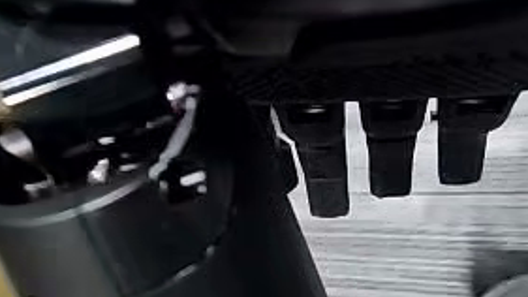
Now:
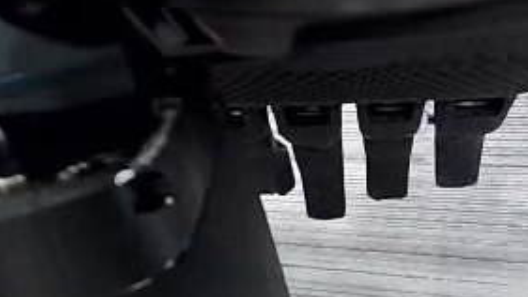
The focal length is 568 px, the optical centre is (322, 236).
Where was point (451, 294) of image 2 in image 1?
hidden
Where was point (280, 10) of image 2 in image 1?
on the gripper
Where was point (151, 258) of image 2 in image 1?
on the gripper
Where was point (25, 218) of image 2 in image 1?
on the gripper
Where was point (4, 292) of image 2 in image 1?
on the gripper
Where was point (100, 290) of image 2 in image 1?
on the gripper
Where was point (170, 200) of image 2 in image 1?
on the gripper
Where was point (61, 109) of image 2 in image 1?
on the gripper
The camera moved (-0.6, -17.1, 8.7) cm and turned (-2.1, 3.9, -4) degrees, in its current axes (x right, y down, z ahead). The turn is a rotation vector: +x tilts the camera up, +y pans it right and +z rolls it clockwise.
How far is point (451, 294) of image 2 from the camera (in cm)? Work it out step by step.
In image 1: hidden, so can't triangulate
Depth ≈ 52.6 cm
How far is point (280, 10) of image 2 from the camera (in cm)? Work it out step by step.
In image 1: it moves with the camera, so can't triangulate
Depth ≈ 5.0 cm
